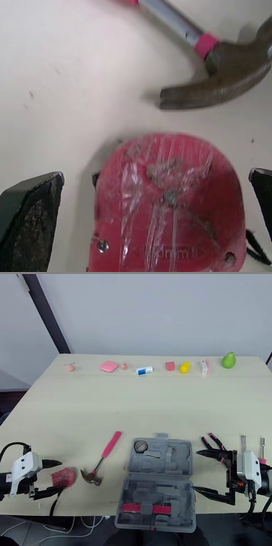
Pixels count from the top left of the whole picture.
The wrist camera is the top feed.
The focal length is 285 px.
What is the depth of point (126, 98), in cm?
13.2
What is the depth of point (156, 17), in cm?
14.8
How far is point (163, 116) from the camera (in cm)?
12.9
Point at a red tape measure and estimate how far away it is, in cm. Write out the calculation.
Pixel: (167, 208)
Edges: (95, 206), (243, 207)
Size in the image = sqrt((243 - 95)^2 + (207 - 206)^2) = 148 px
True size: about 5.1 cm
Depth = focal length * true size / size in the image = 285 * 5.1 / 148 = 9.8 cm
